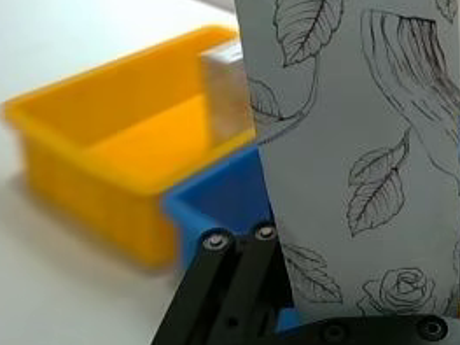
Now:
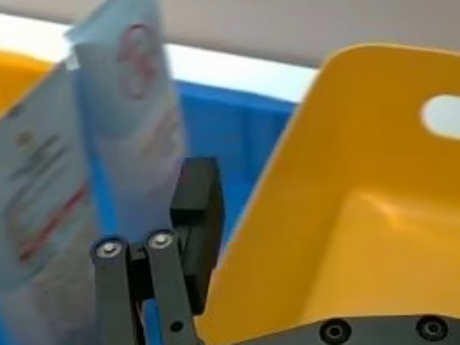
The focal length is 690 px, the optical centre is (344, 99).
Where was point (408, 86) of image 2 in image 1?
out of view
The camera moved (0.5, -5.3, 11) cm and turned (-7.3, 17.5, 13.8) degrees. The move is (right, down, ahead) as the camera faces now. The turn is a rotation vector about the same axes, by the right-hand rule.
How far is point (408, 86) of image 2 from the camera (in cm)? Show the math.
Match in image 1: out of view, so can't triangulate
Estimated depth ≈ 37.8 cm
